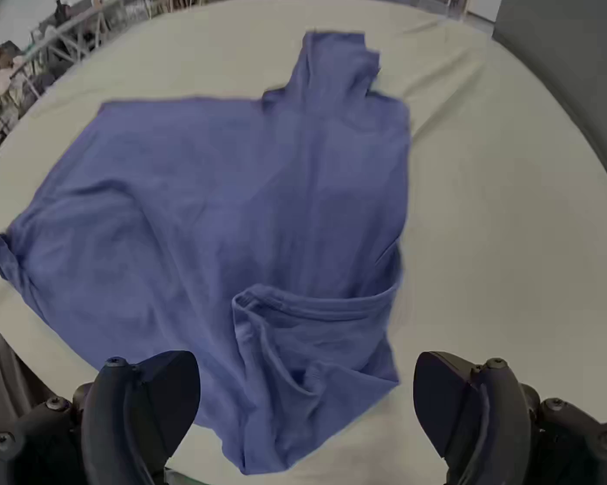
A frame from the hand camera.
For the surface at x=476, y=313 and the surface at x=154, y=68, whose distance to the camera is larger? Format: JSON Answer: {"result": "surface at x=154, y=68"}
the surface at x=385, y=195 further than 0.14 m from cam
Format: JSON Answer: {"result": true}
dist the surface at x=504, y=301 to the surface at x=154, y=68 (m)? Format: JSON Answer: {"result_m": 0.68}
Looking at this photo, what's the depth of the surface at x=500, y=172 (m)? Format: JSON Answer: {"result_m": 0.22}
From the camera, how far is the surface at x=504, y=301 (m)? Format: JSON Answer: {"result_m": 0.16}
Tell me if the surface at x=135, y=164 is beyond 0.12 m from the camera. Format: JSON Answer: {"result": true}
